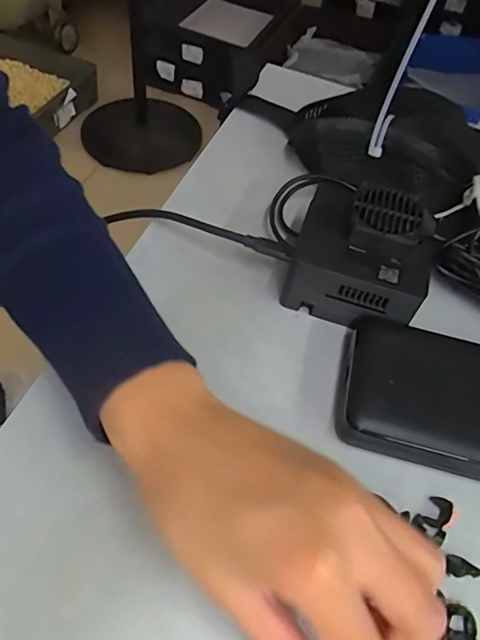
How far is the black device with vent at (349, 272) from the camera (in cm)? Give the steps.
Edges: (296, 240), (429, 283)
Real size ≈ 8.5 cm
Apparent size = sqrt((429 - 296)^2 + (283 - 240)^2) = 140 px
Focal length ≈ 490 px
Depth = focal length * real size / apparent size = 490 * 8.5 / 140 = 29.8 cm
